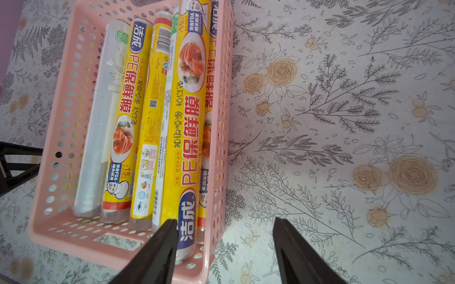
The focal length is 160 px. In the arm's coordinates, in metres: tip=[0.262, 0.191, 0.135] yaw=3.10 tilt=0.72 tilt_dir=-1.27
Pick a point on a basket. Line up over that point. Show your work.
Basket: at (41, 222)
Going straight down, the gripper lands at: (251, 200)
Offset right in the picture ≈ -0.279 m
Offset up in the picture ≈ -0.032 m
Picture right, in the arm's axes = (cos(yaw), sin(yaw)) = (cos(3.10), sin(3.10)) = (-0.999, 0.042)
Picture up, in the arm's axes = (-sin(yaw), cos(yaw)) = (-0.042, -0.999)
Move = offset right · picture right + offset up · picture up = -0.279 · (-0.999, 0.042) + (-0.032) · (-0.042, -0.999) = (0.280, 0.020) m
New position = tip + move = (0.262, 0.191) + (0.280, 0.020) = (0.542, 0.211) m
Length of the move = √(0.280² + 0.020²) = 0.281 m
Lined up to begin with (within 0.02 m)? 0.281 ≥ 0.02, so no
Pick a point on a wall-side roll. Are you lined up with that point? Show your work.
Wall-side roll: at (209, 73)
Going straight down, the gripper lands at: (251, 200)
Offset right in the picture ≈ -0.043 m
Offset up in the picture ≈ 0.148 m
Picture right, in the arm's axes = (cos(yaw), sin(yaw)) = (cos(3.10), sin(3.10)) = (-0.999, 0.042)
Picture up, in the arm's axes = (-sin(yaw), cos(yaw)) = (-0.042, -0.999)
Move = offset right · picture right + offset up · picture up = -0.043 · (-0.999, 0.042) + 0.148 · (-0.042, -0.999) = (0.037, -0.150) m
New position = tip + move = (0.262, 0.191) + (0.037, -0.150) = (0.299, 0.041) m
Length of the move = √(0.037² + (-0.150)²) = 0.154 m
Lined up (within 0.02 m)? 0.154 ≥ 0.02, so no
